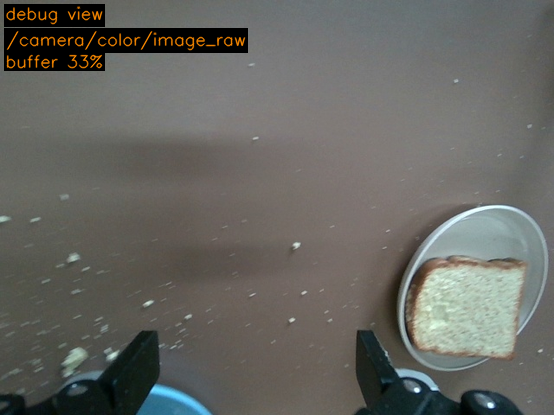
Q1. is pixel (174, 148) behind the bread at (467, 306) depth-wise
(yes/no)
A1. No

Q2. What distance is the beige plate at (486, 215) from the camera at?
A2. Around 36.3 centimetres.

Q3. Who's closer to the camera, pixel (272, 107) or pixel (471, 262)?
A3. Pixel (272, 107) is closer.

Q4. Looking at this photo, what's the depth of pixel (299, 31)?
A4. It's about 27.5 centimetres away.

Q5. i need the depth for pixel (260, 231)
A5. 30.7 centimetres, roughly.

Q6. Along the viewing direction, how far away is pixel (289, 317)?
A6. 33.9 centimetres.

